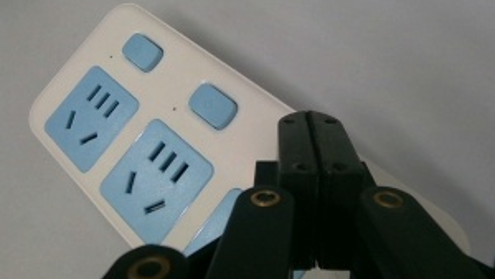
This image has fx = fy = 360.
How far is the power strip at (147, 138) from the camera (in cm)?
13.0
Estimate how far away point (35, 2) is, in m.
0.222
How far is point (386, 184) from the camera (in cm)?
9.0
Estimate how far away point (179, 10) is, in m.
0.185
